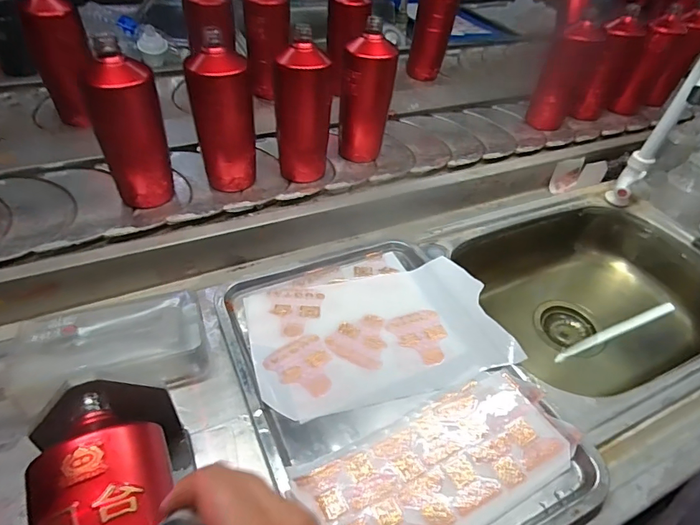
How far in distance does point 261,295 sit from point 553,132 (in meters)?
0.701

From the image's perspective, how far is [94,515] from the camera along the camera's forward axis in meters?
0.252

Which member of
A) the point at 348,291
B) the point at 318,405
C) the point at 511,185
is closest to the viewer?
the point at 318,405

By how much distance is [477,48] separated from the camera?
3.961 feet

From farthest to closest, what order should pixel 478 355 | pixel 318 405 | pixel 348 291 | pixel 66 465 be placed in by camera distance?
1. pixel 348 291
2. pixel 478 355
3. pixel 318 405
4. pixel 66 465

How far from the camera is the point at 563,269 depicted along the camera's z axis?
0.735 metres

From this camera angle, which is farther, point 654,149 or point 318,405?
point 654,149

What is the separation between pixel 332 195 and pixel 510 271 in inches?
14.52

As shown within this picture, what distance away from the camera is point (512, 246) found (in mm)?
771

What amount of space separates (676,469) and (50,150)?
927 mm

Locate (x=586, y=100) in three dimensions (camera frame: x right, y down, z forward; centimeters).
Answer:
(49.3, -33.8, 92.3)

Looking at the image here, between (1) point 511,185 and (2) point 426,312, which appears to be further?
(1) point 511,185

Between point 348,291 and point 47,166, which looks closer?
point 348,291

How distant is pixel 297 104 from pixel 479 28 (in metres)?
0.977

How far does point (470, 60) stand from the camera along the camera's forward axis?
3.715ft

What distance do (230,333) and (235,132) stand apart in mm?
294

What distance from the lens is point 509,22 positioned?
61.65 inches

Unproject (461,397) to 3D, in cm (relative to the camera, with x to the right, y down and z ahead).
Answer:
(11.9, 14.4, 47.4)

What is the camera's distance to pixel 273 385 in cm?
46.3

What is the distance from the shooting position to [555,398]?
1.578ft

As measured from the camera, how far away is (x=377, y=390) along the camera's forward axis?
18.75 inches

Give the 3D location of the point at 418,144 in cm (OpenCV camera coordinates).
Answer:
(12.7, -22.1, 82.6)

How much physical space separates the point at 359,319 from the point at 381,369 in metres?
0.070
